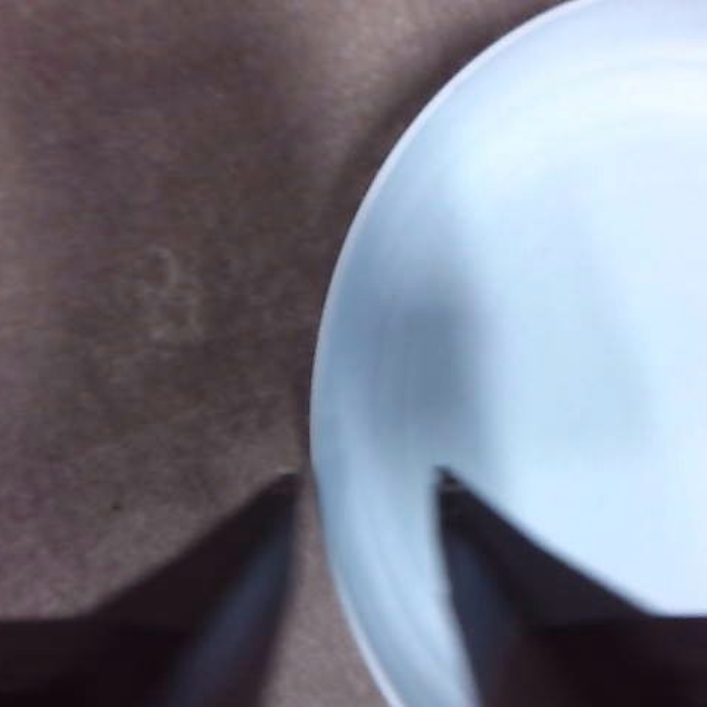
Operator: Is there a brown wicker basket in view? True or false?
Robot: false
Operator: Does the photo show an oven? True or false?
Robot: false
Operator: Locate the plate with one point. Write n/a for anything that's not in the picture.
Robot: (x=576, y=339)
